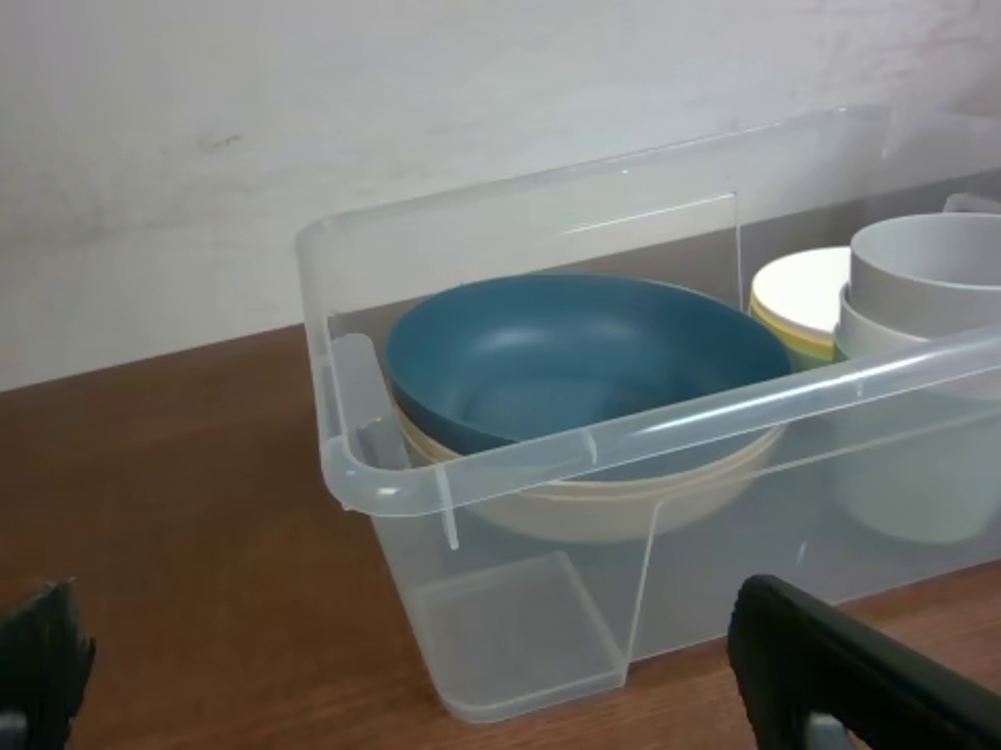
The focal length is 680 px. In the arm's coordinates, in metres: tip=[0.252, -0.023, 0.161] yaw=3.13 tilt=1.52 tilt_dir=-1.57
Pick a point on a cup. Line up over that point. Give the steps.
Cup: at (968, 263)
Going straight down, the gripper lands: below the picture
Gap right in the picture ≈ 0.221 m
Gap up in the picture ≈ 0.199 m
Picture right, in the arm's axes = (cos(yaw), sin(yaw)) = (cos(3.13), sin(3.13)) = (-1.000, 0.012)
Picture up, in the arm's axes = (-sin(yaw), cos(yaw)) = (-0.012, -1.000)
Move = gap right * picture right + gap up * picture up = 0.221 * (-1.000, 0.012) + 0.199 * (-0.012, -1.000) = (-0.223, -0.196) m
Goal = tip + move = (0.252, -0.023) + (-0.223, -0.196) = (0.029, -0.219) m
Length of the move = sqrt((-0.223)^2 + (-0.196)^2) = 0.297 m
Lined up to begin with (within 0.02 m)? 0.297 >= 0.02, so no
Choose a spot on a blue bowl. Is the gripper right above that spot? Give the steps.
Blue bowl: at (582, 365)
Going straight down, the gripper lands: below the picture
Gap right in the picture ≈ 0.081 m
Gap up in the picture ≈ 0.306 m
Picture right, in the arm's axes = (cos(yaw), sin(yaw)) = (cos(3.13), sin(3.13)) = (-1.000, 0.012)
Picture up, in the arm's axes = (-sin(yaw), cos(yaw)) = (-0.012, -1.000)
Move = gap right * picture right + gap up * picture up = 0.081 * (-1.000, 0.012) + 0.306 * (-0.012, -1.000) = (-0.085, -0.305) m
Goal = tip + move = (0.252, -0.023) + (-0.085, -0.305) = (0.167, -0.328) m
Length of the move = sqrt((-0.085)^2 + (-0.305)^2) = 0.317 m
Lined up (within 0.02 m)? 0.317 >= 0.02, so no
